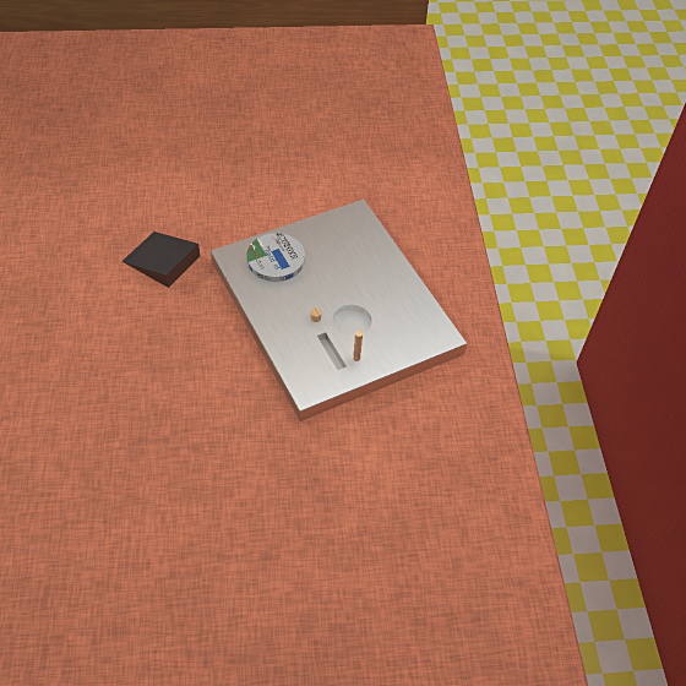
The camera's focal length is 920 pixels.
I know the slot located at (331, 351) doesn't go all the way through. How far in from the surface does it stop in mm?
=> 9
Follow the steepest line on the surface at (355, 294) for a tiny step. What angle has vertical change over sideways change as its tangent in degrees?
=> 0
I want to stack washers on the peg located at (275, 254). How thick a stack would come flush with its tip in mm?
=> 7
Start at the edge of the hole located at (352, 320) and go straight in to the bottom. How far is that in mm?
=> 7
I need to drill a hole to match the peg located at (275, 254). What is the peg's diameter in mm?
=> 53
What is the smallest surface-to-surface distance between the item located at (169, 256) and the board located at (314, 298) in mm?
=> 13
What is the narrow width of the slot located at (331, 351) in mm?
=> 9
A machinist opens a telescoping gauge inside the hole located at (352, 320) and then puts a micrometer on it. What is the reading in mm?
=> 34
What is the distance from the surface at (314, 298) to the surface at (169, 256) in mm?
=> 141
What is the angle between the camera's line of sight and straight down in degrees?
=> 36
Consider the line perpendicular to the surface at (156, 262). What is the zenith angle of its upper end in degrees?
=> 18
